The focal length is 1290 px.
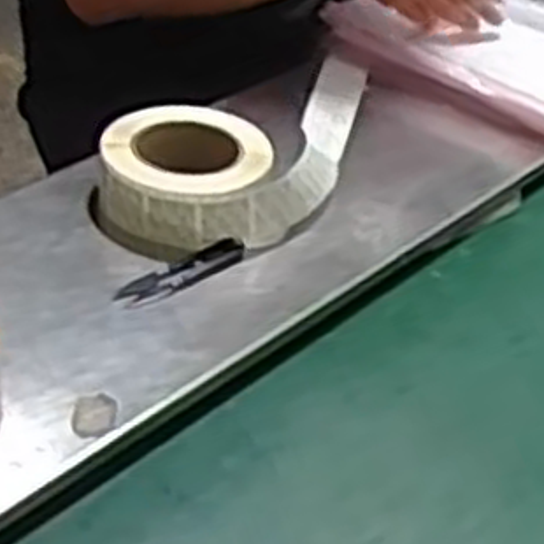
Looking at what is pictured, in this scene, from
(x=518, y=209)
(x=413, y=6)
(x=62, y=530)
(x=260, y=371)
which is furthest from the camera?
(x=413, y=6)

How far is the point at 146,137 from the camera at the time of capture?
3.159ft

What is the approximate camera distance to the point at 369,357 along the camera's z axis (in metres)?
0.868

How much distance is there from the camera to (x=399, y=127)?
1.119m

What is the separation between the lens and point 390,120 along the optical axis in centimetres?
113.2

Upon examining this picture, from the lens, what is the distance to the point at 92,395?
0.775 m

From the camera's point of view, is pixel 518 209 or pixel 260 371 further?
pixel 518 209

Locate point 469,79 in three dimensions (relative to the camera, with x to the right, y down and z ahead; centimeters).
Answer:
(17.6, -17.1, 114.5)

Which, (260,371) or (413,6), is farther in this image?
(413,6)

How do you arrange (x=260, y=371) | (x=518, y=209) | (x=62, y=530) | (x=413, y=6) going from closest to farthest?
1. (x=62, y=530)
2. (x=260, y=371)
3. (x=518, y=209)
4. (x=413, y=6)

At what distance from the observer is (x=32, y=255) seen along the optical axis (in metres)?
0.890

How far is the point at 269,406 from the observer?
0.816 meters

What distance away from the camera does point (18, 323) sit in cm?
82.9

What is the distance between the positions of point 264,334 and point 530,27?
20.22 inches

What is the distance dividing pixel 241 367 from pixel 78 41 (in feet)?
2.183

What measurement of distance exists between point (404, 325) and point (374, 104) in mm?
309

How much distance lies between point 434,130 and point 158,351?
40.1cm

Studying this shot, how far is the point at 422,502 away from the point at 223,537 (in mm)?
120

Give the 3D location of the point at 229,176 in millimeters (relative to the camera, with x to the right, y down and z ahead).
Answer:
(-30, -68, 919)

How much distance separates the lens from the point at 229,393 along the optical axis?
81.6 cm

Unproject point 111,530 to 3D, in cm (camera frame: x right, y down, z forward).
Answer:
(-9.0, 14.5, 72.5)

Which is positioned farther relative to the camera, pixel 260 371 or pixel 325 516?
pixel 260 371

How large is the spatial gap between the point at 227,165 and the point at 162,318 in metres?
0.149
